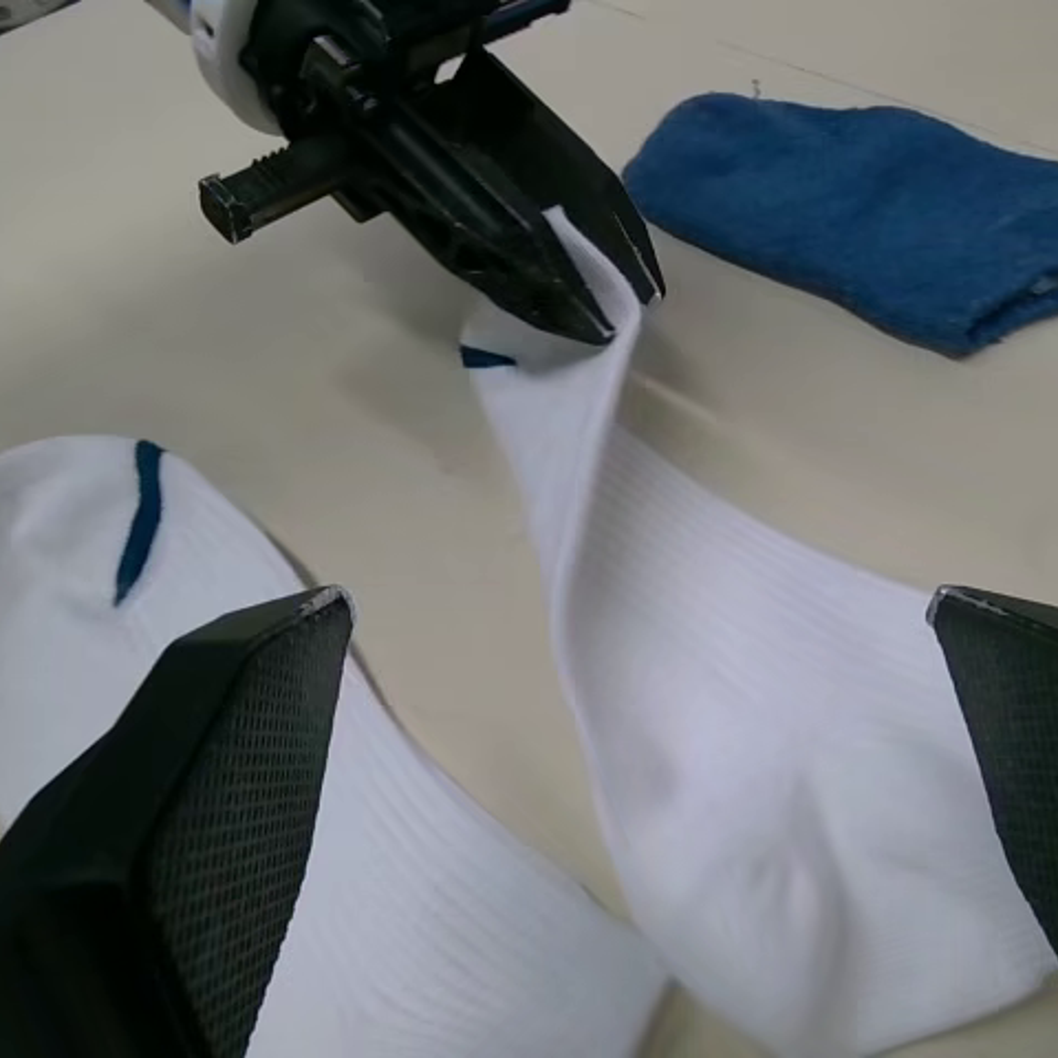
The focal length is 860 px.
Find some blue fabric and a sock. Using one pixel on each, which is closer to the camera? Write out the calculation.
Blue fabric: pixel (959, 241), depth ≈ 25.1 cm
Sock: pixel (792, 799), depth ≈ 16.3 cm
Compare the depths: 16.3 < 25.1
Answer: sock
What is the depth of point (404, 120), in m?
0.199
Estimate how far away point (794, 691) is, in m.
0.177
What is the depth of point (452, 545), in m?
0.213
